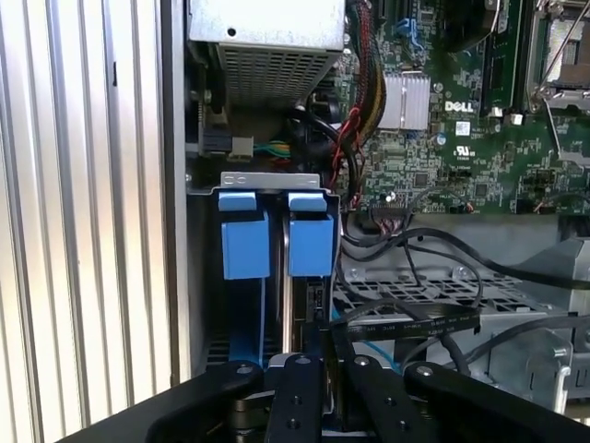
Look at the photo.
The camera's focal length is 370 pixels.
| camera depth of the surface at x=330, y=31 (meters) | 0.148 |
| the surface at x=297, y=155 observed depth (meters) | 0.246 |
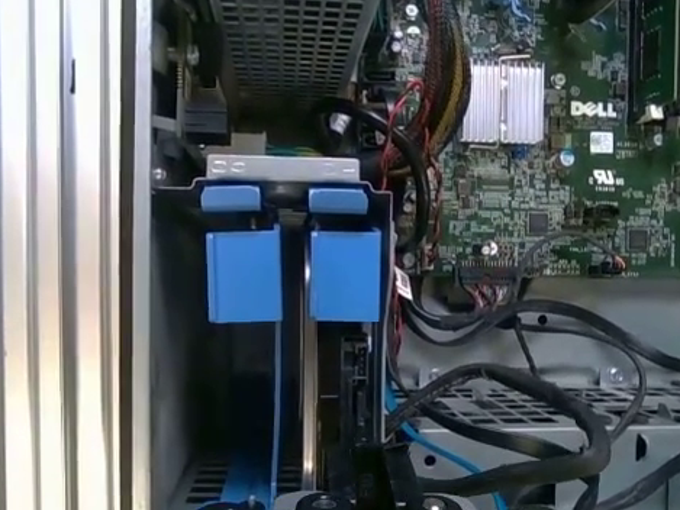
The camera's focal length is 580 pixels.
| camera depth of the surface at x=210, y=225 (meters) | 0.166 |
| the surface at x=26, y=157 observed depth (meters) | 0.310 |
